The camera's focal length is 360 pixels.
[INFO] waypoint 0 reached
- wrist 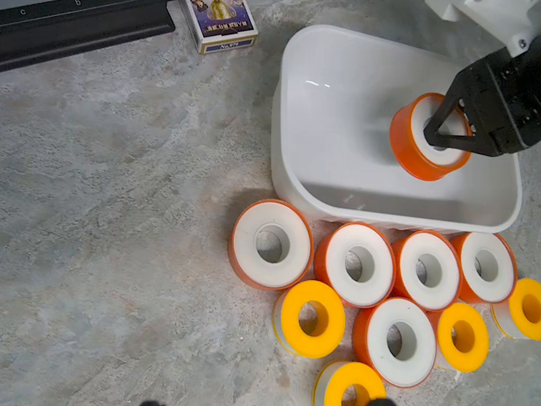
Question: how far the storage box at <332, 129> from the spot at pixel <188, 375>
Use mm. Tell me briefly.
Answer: Estimated: 254 mm.

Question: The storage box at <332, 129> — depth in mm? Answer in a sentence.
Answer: It's about 379 mm away.

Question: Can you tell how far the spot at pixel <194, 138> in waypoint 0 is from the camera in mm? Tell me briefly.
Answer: Roughly 332 mm.

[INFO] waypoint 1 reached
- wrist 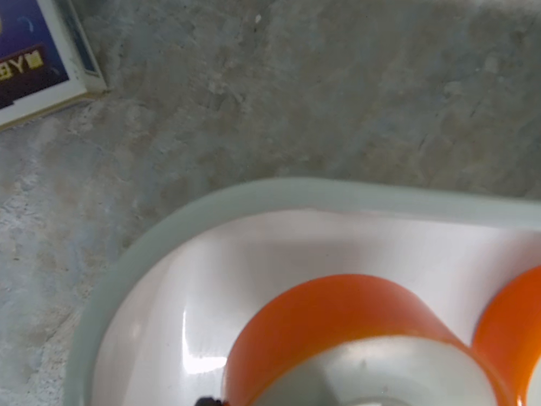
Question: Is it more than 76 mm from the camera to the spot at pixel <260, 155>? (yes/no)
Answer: yes

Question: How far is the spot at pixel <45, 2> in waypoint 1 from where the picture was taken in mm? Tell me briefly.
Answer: Looks like 106 mm.

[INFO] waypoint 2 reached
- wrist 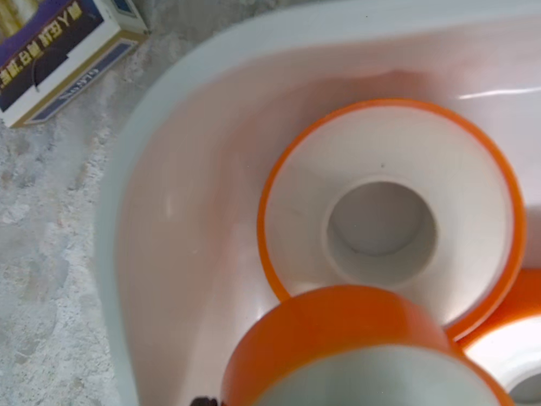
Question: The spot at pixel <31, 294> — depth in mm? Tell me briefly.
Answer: Estimated at 181 mm.

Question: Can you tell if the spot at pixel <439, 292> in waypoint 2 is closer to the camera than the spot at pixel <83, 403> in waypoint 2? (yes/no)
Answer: yes

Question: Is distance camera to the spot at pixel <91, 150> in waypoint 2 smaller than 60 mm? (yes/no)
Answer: no

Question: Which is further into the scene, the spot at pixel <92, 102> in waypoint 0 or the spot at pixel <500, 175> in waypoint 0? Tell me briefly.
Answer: The spot at pixel <500, 175> in waypoint 0, by depth.

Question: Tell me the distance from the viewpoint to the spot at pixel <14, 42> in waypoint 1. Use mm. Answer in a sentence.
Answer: The camera is 107 mm from the spot at pixel <14, 42> in waypoint 1.

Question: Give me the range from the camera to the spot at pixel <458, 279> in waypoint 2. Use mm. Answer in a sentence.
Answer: I'd say 108 mm.

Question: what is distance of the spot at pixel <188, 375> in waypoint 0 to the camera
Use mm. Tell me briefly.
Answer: 287 mm from the camera.

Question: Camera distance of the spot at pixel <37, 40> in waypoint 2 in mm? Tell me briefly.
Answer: Maybe 124 mm.

